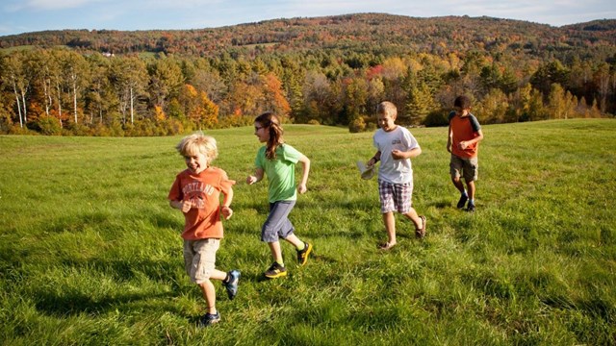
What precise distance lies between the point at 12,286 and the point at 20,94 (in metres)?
69.3

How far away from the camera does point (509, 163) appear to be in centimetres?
1099

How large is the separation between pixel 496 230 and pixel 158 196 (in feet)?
24.2

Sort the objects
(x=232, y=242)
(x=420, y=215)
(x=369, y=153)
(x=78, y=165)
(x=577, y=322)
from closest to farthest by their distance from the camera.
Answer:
(x=577, y=322)
(x=232, y=242)
(x=420, y=215)
(x=369, y=153)
(x=78, y=165)

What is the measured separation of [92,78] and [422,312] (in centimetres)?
7107

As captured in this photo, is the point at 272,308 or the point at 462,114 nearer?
the point at 272,308

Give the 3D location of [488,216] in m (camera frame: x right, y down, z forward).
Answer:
(3.03, 0.74, 6.22)

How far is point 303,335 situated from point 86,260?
3.25 meters

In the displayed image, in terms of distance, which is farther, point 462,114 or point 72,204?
point 72,204

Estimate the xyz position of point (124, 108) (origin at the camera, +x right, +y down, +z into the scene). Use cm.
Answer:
(-3231, -1145, 6519)

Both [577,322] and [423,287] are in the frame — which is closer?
[577,322]

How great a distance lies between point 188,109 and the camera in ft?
245

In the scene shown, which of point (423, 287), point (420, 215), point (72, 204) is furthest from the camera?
point (72, 204)

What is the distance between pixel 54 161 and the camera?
20016 millimetres

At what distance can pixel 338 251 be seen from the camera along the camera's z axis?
4.97 meters

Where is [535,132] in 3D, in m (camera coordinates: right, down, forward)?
(13.35, -2.40, 21.69)

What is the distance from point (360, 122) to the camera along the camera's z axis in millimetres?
67750

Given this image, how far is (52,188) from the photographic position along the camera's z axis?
38.9 feet

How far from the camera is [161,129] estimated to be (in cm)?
5719

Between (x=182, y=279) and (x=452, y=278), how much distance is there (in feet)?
10.0

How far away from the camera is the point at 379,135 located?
5551 millimetres

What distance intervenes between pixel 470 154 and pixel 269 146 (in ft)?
14.6

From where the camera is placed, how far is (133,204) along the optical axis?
804 centimetres
